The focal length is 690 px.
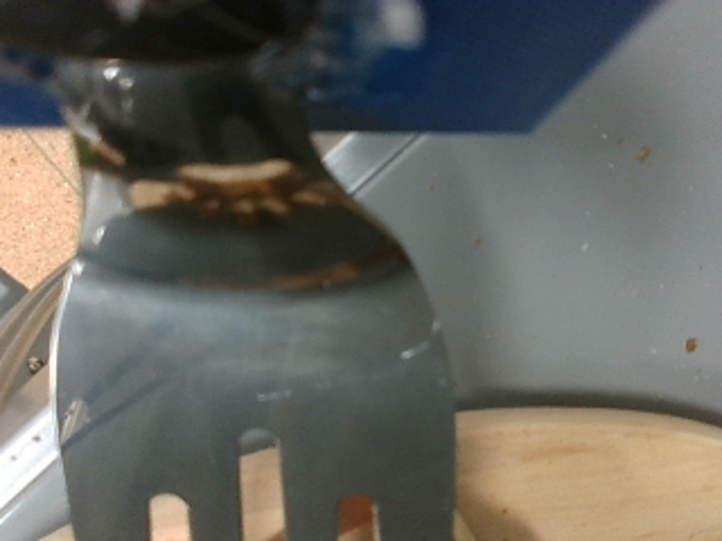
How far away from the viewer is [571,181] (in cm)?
13.0

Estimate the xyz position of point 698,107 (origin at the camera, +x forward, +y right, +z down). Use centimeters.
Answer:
(12.8, 6.0, -3.0)

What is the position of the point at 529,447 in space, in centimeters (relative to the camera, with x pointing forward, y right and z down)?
(12.1, 2.7, 3.1)

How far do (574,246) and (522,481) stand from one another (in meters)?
0.044

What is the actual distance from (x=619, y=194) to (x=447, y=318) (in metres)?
0.040

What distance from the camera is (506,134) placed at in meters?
0.128

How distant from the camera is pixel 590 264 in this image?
13.3 centimetres

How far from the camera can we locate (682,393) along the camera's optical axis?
138mm

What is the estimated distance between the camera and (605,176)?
13.0 cm

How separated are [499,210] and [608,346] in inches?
1.36

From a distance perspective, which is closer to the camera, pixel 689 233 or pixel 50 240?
pixel 689 233

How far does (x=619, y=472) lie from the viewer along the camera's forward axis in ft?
0.401

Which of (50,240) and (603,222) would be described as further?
(50,240)

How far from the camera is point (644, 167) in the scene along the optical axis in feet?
0.427

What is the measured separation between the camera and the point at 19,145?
14.38 inches

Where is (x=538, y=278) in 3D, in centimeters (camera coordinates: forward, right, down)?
(13.3, 3.2, 0.2)

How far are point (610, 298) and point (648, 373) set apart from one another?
1.7cm

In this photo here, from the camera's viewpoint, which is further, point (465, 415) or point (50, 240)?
point (50, 240)

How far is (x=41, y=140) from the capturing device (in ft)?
1.198

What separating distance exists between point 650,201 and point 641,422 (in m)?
0.041
